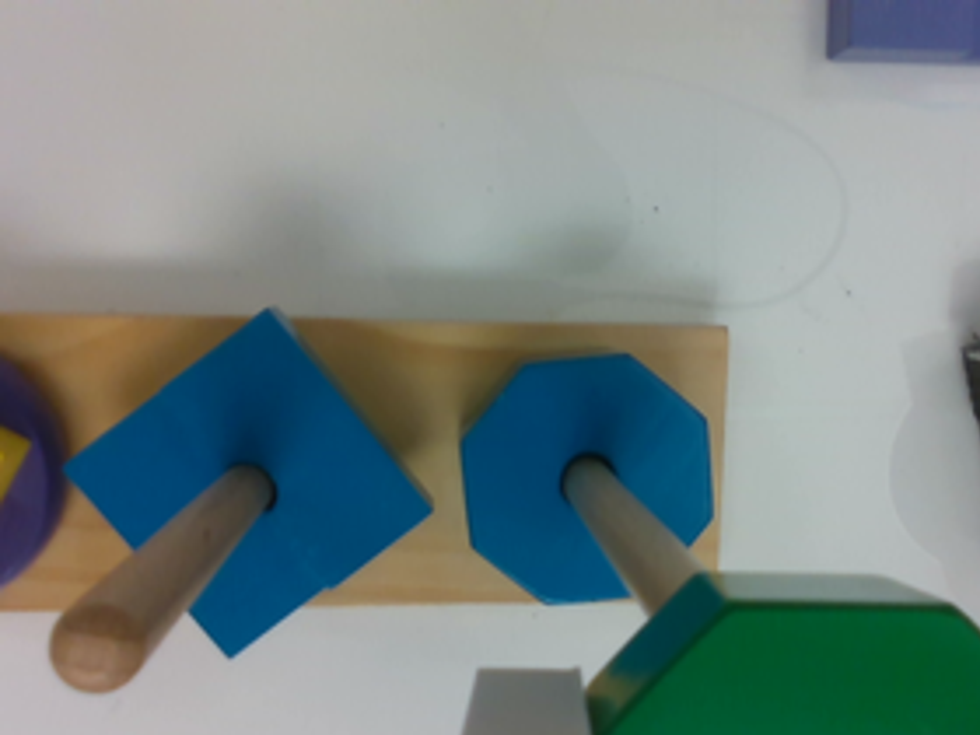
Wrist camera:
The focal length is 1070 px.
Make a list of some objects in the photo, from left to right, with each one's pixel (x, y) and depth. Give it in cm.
yellow block: [15, 449], 28.7 cm
purple round block: [33, 502], 29.6 cm
blue block: [260, 397], 27.8 cm
wooden peg board: [418, 386], 32.0 cm
blue octagonal block: [610, 407], 29.7 cm

